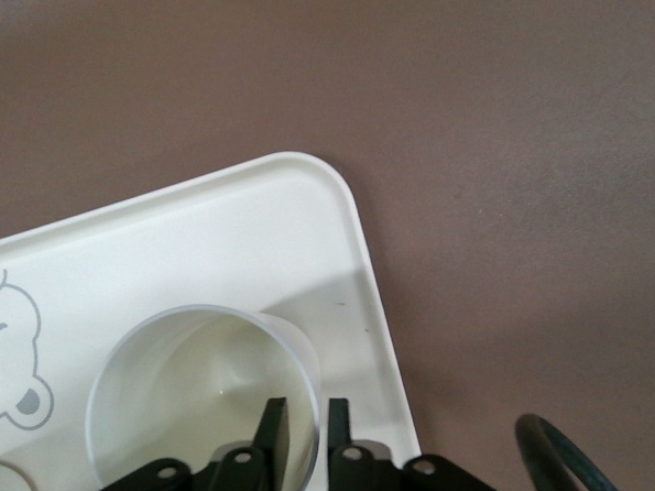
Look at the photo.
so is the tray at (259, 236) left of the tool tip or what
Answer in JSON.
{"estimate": true}
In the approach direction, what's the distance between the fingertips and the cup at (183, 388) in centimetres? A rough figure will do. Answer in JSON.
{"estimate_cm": 2}
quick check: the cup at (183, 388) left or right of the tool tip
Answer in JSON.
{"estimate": "left"}
